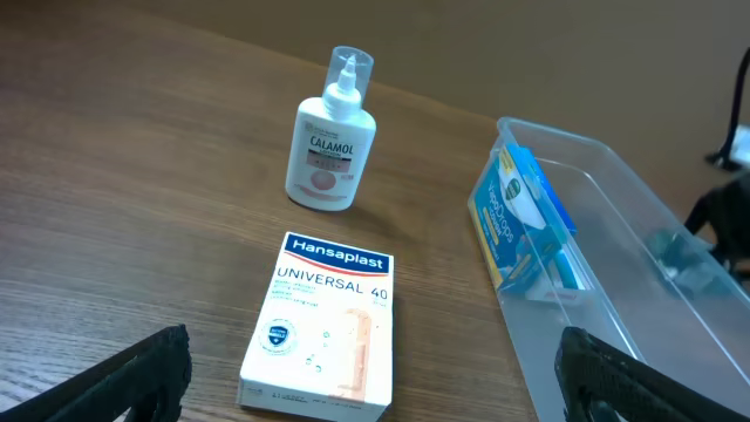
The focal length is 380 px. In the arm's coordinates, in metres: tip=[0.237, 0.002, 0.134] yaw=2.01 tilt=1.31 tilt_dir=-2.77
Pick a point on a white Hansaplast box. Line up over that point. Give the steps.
White Hansaplast box: pixel (316, 373)
Where the gripper would land: below the image
Gap right in the image ≈ 0.001 m
Gap up in the image ≈ 0.046 m
Image right, in the arm's axes = (cos(yaw), sin(yaw)) = (cos(2.01), sin(2.01)) = (-0.425, 0.905)
Image up, in the arm's axes = (-sin(yaw), cos(yaw)) = (-0.905, -0.425)
Move = gap right * image right + gap up * image up = 0.001 * (-0.425, 0.905) + 0.046 * (-0.905, -0.425) = (-0.042, -0.019) m
Goal = tip + move = (0.237, 0.002) + (-0.042, -0.019) = (0.195, -0.017) m
Distance to move = sqrt((-0.042)^2 + (-0.019)^2) = 0.046 m
Lined up to begin with (within 0.02 m)? 0.046 >= 0.02, so no
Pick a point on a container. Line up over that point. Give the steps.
Container: pixel (665, 305)
Where the gripper would land: below the image
Gap right in the image ≈ 0.272 m
Gap up in the image ≈ 0.132 m
Image right, in the arm's axes = (cos(yaw), sin(yaw)) = (cos(2.01), sin(2.01)) = (-0.425, 0.905)
Image up, in the arm's axes = (-sin(yaw), cos(yaw)) = (-0.905, -0.425)
Move = gap right * image right + gap up * image up = 0.272 * (-0.425, 0.905) + 0.132 * (-0.905, -0.425) = (-0.235, 0.190) m
Goal = tip + move = (0.237, 0.002) + (-0.235, 0.190) = (0.002, 0.192) m
Distance to move = sqrt((-0.235)^2 + 0.190^2) = 0.302 m
Lined up to begin with (within 0.02 m)? 0.302 >= 0.02, so no
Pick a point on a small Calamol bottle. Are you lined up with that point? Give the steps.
Small Calamol bottle: pixel (334, 127)
Where the gripper would land: below the image
Gap right in the image ≈ -0.015 m
Gap up in the image ≈ 0.208 m
Image right, in the arm's axes = (cos(yaw), sin(yaw)) = (cos(2.01), sin(2.01)) = (-0.425, 0.905)
Image up, in the arm's axes = (-sin(yaw), cos(yaw)) = (-0.905, -0.425)
Move = gap right * image right + gap up * image up = -0.015 * (-0.425, 0.905) + 0.208 * (-0.905, -0.425) = (-0.182, -0.102) m
Goal = tip + move = (0.237, 0.002) + (-0.182, -0.102) = (0.055, -0.100) m
Distance to move = sqrt((-0.182)^2 + (-0.102)^2) = 0.209 m
Lined up (within 0.02 m)? 0.209 >= 0.02, so no
